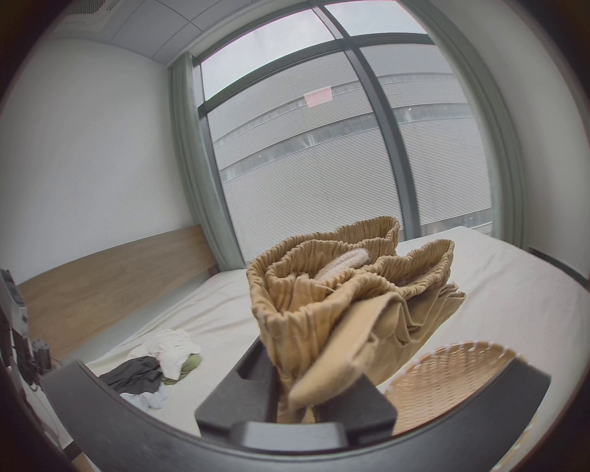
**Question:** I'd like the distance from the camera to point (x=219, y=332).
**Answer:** 0.519 metres

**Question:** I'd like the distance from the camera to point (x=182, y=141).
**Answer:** 1.086 metres

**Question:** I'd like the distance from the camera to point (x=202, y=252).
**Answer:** 1.241 metres

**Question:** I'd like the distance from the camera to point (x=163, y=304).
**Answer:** 0.836 metres

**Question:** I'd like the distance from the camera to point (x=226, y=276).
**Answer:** 1.180 metres

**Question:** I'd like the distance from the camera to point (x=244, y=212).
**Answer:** 1.313 metres

